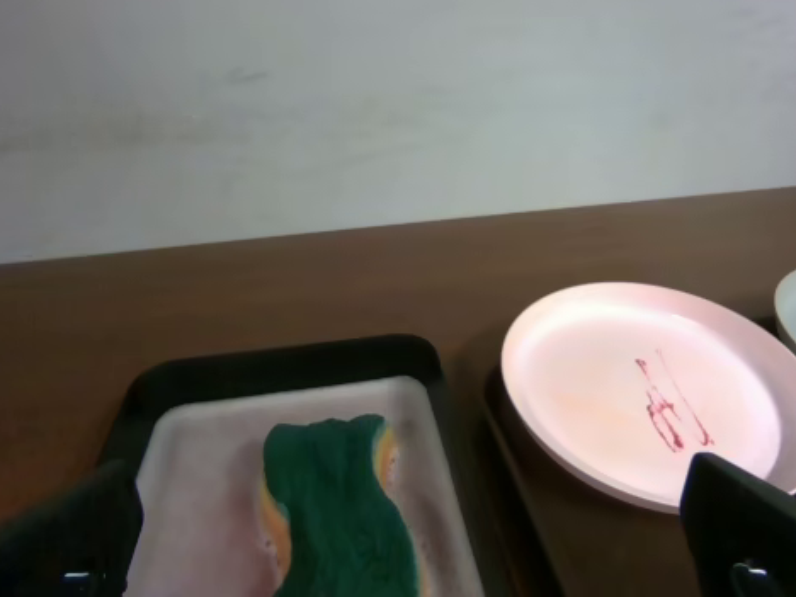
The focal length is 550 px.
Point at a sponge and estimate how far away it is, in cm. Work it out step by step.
Position in the image: (332, 519)
Opposite edges: (264, 526), (391, 502)
Size in the image = sqrt((391 - 264)^2 + (526 - 502)^2) = 129 px
Real size: about 6.2 cm
Depth = focal length * real size / size in the image = 550 * 6.2 / 129 = 26.4 cm
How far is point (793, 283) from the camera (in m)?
0.415
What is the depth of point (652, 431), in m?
0.328
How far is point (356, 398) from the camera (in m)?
0.358
